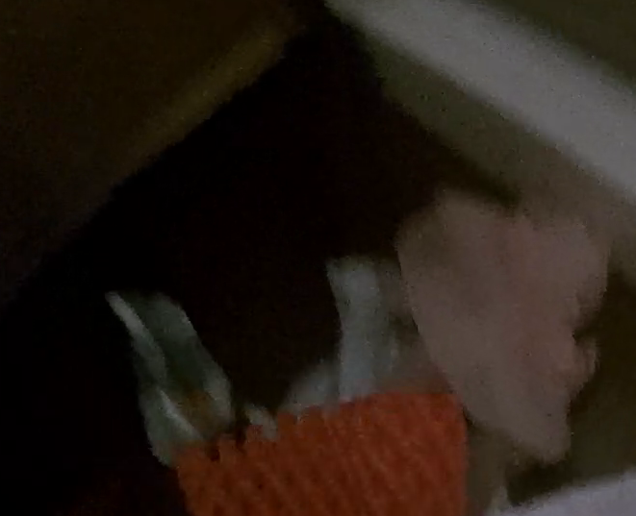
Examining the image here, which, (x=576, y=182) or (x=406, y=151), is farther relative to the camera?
(x=406, y=151)

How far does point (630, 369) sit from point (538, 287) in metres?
0.081

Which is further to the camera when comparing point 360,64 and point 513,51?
point 360,64

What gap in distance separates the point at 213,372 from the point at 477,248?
0.171 meters

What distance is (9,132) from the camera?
13.22 inches

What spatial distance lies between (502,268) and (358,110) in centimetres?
19.3

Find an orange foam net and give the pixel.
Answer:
[327, 504]

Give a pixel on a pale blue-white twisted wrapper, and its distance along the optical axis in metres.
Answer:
(361, 341), 0.384 metres

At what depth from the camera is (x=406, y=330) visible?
37.5 centimetres

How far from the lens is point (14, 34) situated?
0.310 meters

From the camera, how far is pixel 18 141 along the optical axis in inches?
13.47

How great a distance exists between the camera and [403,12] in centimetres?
40.1

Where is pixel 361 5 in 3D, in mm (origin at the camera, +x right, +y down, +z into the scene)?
(21, -152, 415)

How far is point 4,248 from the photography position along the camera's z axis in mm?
371

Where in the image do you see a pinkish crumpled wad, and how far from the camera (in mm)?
(500, 312), 336 mm

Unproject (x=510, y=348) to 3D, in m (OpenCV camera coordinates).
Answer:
(0.090, 0.042, 0.332)

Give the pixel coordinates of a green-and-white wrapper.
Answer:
[164,351]

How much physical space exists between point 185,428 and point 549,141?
0.250 meters

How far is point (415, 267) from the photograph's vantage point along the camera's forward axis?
0.358 m

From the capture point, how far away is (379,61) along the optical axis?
0.432 m
